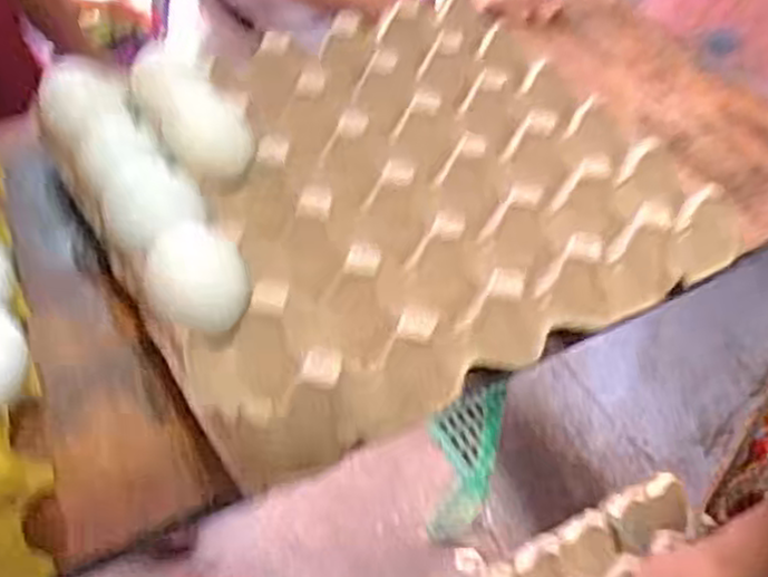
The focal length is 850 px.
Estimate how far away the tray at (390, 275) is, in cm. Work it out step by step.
Opposite edges: (209, 442), (716, 184)
Actual span ≈ 30.6 cm
Apparent span = √((716 − 209)² + (442 − 184)²) = 569 px
Distance from the camera = focal length × actual span / apparent span = 850 × 30.6 / 569 = 45.7 cm
